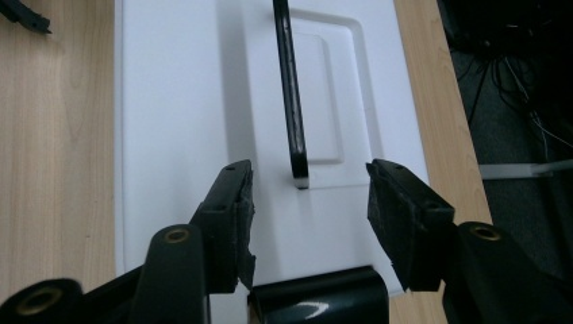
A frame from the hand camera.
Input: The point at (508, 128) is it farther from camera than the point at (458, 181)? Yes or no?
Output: yes
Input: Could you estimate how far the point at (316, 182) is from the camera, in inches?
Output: 6.4 inches
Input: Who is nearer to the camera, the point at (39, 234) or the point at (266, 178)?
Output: the point at (266, 178)
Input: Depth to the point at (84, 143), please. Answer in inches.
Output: 10.0 inches
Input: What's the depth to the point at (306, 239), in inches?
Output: 6.0 inches
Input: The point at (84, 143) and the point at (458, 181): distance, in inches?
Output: 16.8 inches
